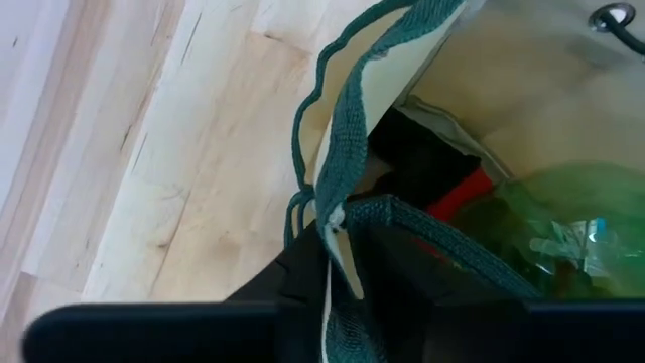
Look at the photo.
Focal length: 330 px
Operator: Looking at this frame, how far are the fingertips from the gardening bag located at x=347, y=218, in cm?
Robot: The fingertips are 2.0 cm from the gardening bag located at x=347, y=218.
